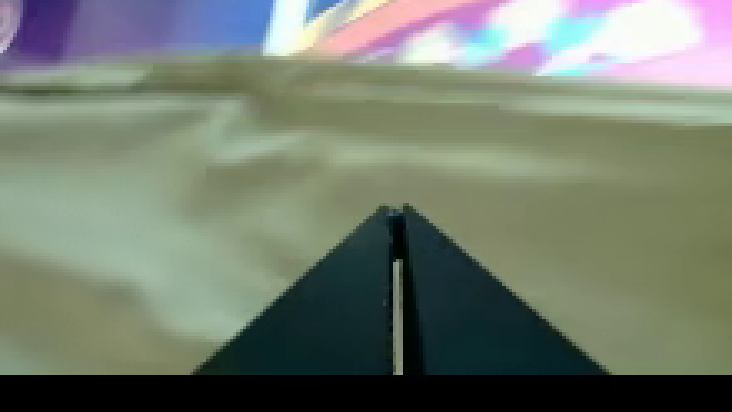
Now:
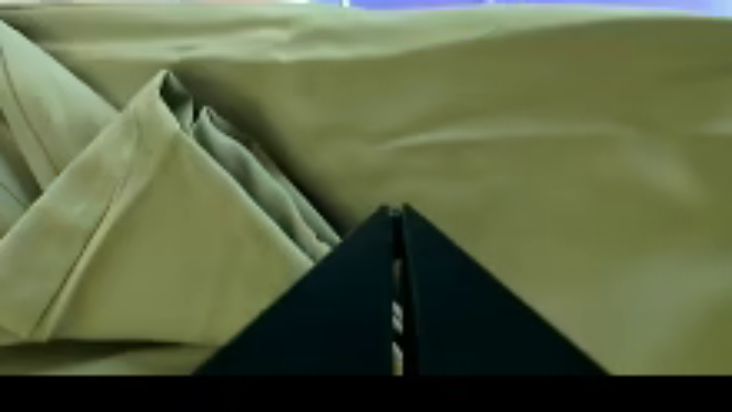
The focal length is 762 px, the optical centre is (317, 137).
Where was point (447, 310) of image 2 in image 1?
on the gripper
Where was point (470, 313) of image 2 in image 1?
on the gripper
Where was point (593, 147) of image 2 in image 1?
out of view
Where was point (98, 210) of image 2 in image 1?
hidden
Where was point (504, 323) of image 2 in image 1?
on the gripper
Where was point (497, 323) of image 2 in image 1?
on the gripper
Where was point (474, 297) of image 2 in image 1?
on the gripper
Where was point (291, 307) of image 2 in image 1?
on the gripper
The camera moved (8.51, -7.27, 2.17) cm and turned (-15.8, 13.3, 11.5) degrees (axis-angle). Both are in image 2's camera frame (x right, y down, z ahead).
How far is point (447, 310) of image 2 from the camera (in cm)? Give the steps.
Match in image 1: it moves with the camera, so can't triangulate
Depth ≈ 11.5 cm
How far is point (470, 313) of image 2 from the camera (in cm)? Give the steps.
Match in image 1: it moves with the camera, so can't triangulate
Depth ≈ 11.3 cm
